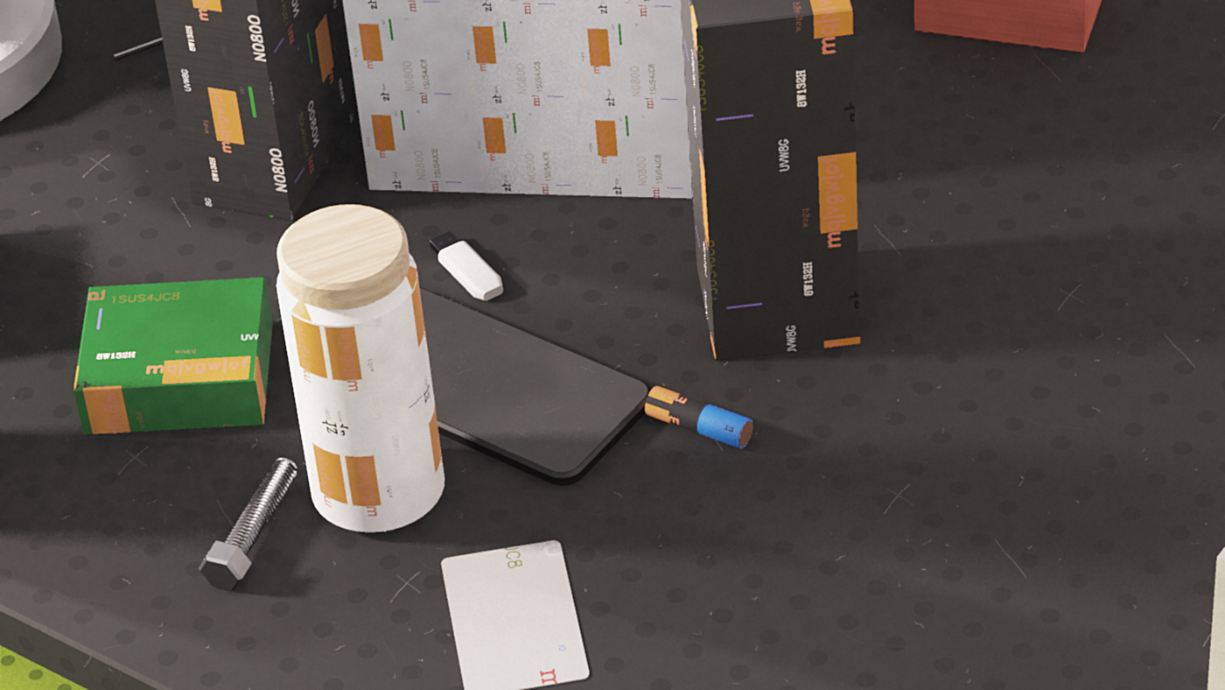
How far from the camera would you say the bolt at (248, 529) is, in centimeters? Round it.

159 centimetres

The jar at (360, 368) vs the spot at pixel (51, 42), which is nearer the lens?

The jar at (360, 368)

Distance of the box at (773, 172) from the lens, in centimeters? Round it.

160 centimetres

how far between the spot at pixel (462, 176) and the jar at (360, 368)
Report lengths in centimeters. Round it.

26 centimetres

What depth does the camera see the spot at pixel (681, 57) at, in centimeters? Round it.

171 centimetres

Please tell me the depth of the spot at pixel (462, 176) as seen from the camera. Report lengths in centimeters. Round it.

177 centimetres

